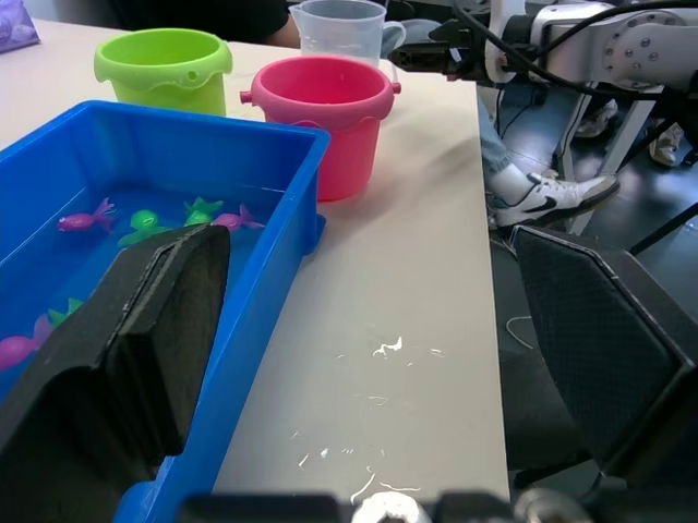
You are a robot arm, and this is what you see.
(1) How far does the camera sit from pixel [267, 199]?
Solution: Depth: 326 millimetres.
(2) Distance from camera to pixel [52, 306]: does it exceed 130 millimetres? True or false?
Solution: True
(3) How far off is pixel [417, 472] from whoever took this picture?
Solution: About 205 millimetres.
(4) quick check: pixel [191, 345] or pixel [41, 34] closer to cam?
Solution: Closer: pixel [191, 345]
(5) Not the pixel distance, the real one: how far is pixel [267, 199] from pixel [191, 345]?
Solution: My estimate is 264 millimetres.
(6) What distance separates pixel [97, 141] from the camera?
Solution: Roughly 318 millimetres.
